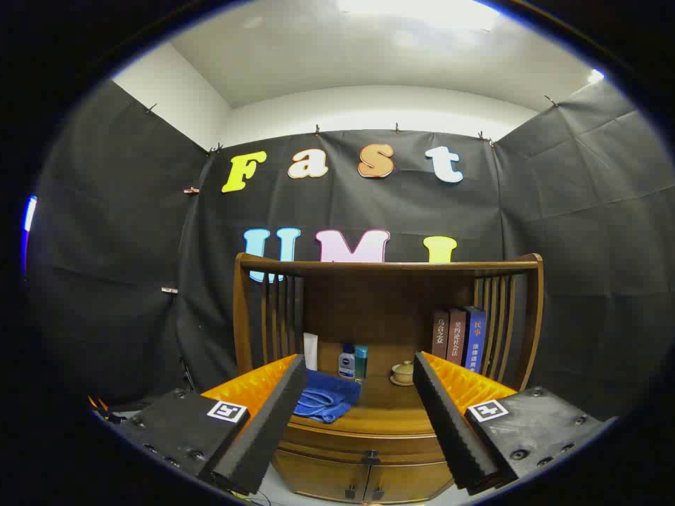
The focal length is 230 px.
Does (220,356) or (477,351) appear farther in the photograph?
(220,356)

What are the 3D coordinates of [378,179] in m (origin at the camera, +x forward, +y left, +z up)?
(1.220, -0.222, 0.477)

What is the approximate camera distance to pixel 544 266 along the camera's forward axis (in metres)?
0.71

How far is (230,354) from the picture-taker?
42.27 inches

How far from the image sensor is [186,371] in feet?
3.20

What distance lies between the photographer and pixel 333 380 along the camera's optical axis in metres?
0.47

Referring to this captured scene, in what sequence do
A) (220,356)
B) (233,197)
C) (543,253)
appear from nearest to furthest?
(543,253)
(220,356)
(233,197)

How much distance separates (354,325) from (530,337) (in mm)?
510

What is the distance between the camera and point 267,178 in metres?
1.31

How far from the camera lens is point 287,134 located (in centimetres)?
152.2

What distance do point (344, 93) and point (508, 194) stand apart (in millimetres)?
1786

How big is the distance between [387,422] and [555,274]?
92.2 centimetres

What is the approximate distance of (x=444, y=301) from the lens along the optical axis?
621 mm

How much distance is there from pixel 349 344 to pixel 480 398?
600 millimetres

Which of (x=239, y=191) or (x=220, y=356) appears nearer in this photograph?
(x=220, y=356)

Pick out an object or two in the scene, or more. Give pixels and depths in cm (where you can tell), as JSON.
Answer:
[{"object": "dark handle", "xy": [370, 458]}, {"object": "saucer", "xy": [402, 373], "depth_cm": 51.8}, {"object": "folded blue cloth", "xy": [326, 398], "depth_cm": 38.6}, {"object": "wooden cabinet", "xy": [391, 308], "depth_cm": 65.8}, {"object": "white tube", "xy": [310, 350], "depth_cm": 61.1}]

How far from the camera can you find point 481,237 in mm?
1012

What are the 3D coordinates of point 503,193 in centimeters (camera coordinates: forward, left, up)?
(107.0, -97.7, 42.7)
